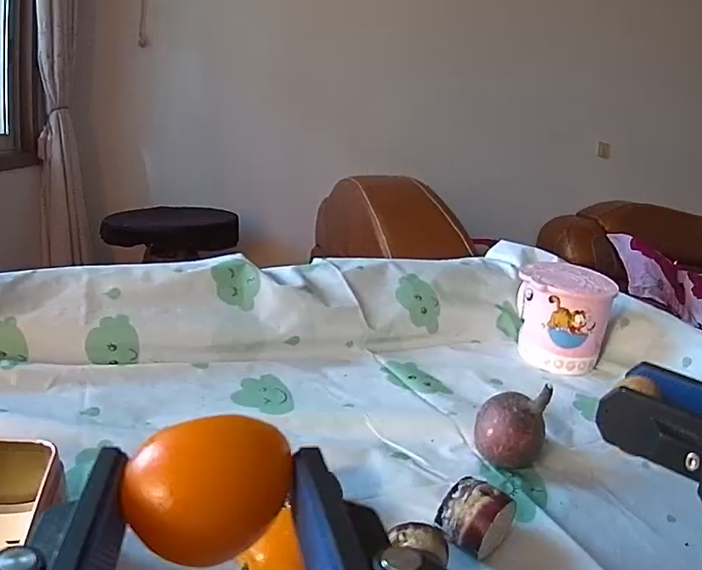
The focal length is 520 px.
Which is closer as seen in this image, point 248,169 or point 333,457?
point 333,457

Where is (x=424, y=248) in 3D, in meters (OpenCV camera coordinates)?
(0.200, -0.098, 1.402)

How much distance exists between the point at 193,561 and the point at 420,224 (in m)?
1.41

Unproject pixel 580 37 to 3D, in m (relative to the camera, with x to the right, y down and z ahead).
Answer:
(1.364, -1.353, 2.480)

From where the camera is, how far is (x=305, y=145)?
2.47m

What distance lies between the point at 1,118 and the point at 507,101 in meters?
2.43

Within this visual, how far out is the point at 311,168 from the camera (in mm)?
2502

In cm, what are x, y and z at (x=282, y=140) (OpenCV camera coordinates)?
(-31.0, -70.0, 245.3)

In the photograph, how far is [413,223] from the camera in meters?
1.46

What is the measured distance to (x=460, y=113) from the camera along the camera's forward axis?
2520 mm

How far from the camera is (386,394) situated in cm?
38.6

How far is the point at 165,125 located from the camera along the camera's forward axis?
7.735ft

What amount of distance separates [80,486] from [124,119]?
2479mm

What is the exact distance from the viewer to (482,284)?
55.9 cm

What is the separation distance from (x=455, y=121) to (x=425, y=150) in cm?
22.4

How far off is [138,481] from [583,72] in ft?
10.03

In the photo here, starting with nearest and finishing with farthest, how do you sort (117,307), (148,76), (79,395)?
(79,395) < (117,307) < (148,76)

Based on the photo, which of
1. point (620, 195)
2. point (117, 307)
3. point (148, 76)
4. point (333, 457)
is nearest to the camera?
point (333, 457)

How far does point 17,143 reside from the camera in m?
1.88

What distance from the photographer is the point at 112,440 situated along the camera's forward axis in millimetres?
267

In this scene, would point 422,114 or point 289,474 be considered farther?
point 422,114

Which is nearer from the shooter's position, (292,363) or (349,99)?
(292,363)

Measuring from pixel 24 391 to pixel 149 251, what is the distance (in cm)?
187.2
